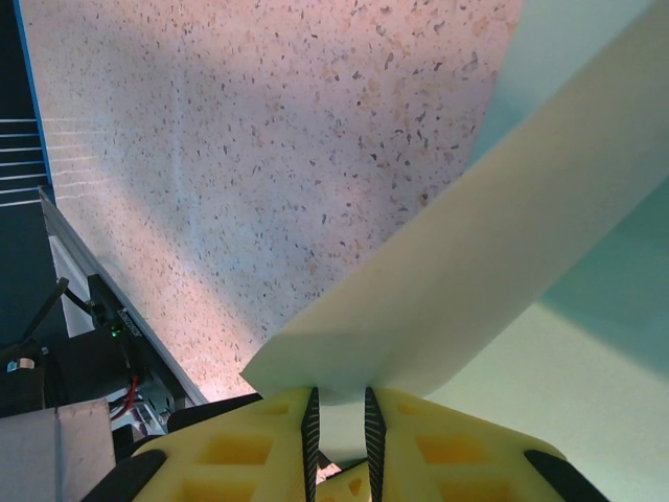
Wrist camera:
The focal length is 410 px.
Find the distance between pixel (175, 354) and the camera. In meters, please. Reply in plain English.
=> Pixel (175, 354) has a depth from the camera of 0.329 m.
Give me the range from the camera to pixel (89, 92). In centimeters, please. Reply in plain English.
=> Pixel (89, 92) lies at roughly 32.3 cm from the camera.
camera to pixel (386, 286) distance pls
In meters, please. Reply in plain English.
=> Measured from the camera, pixel (386, 286) is 0.083 m away.
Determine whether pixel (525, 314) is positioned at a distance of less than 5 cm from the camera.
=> no
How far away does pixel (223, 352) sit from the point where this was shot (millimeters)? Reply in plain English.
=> In camera coordinates, pixel (223, 352) has a depth of 262 mm.
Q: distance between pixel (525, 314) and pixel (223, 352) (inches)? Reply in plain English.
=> The Euclidean distance from pixel (525, 314) to pixel (223, 352) measures 7.9 in.
